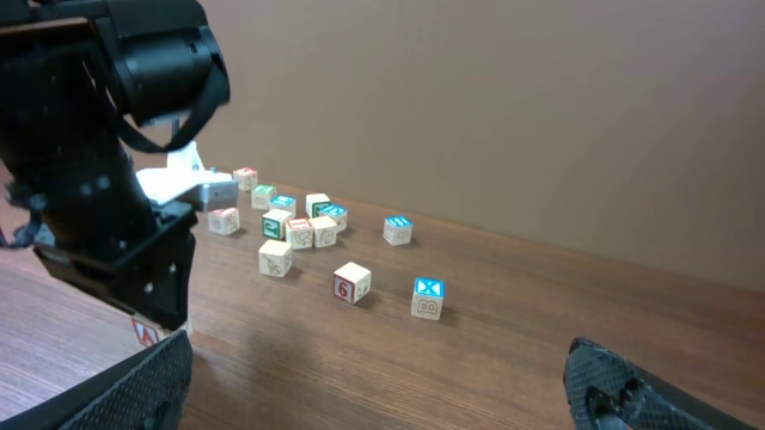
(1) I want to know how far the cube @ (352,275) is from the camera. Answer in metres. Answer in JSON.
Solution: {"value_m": 0.413}
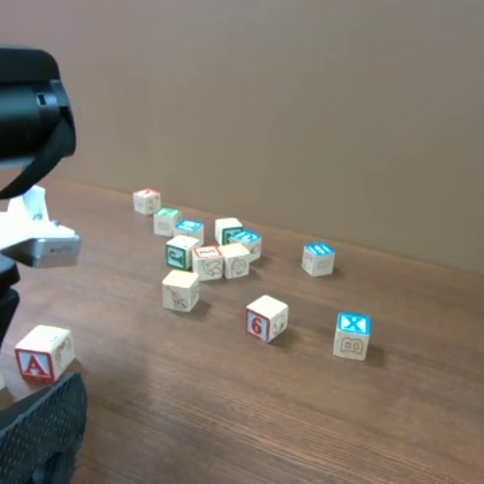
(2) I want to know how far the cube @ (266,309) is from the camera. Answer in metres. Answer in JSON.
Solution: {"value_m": 0.413}
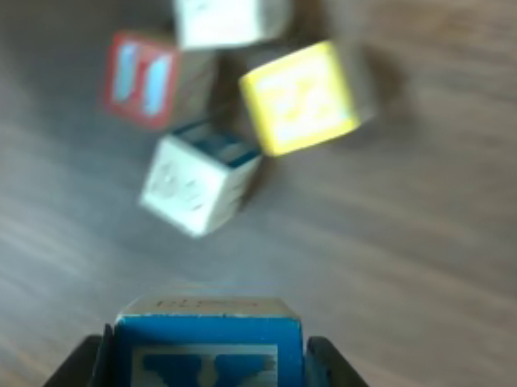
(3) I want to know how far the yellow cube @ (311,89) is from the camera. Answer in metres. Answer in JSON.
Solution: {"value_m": 0.186}
